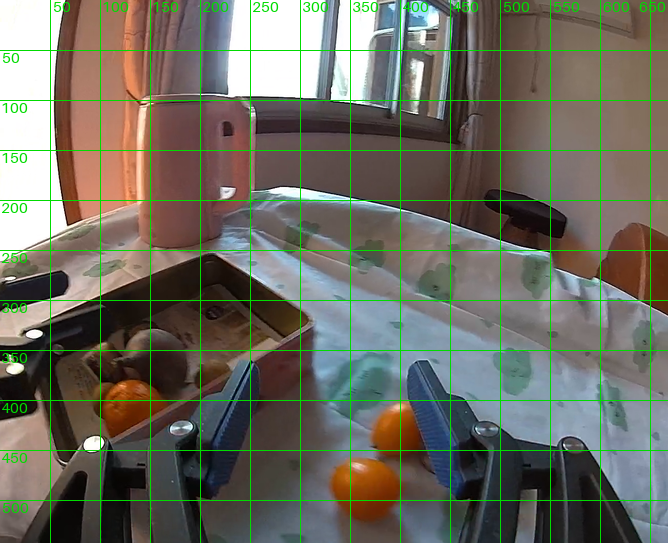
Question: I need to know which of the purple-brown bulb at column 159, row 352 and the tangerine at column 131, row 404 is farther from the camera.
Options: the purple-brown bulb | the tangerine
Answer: the purple-brown bulb

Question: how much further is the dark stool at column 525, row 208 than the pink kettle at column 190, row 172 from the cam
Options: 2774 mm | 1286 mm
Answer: 1286 mm

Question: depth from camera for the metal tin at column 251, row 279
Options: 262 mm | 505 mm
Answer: 262 mm

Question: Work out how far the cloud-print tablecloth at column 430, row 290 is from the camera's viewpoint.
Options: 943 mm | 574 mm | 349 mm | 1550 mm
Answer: 349 mm

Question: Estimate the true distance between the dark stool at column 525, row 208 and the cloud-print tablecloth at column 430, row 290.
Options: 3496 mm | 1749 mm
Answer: 1749 mm

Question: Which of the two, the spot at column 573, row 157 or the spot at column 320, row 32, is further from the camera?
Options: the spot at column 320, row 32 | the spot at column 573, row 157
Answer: the spot at column 573, row 157

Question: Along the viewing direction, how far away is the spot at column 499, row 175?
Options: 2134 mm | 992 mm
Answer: 2134 mm

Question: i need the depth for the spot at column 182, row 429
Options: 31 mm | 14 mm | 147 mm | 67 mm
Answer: 67 mm

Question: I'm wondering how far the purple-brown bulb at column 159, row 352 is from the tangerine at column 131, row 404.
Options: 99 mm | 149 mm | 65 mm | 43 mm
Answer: 43 mm

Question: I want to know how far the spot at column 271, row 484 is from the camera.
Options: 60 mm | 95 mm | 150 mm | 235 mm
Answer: 150 mm

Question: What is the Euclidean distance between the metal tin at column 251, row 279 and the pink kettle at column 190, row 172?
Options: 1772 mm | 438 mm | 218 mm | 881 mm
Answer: 218 mm

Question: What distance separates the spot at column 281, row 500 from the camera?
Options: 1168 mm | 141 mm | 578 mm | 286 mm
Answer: 141 mm

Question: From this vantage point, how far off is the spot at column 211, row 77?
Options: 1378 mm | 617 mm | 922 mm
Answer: 922 mm

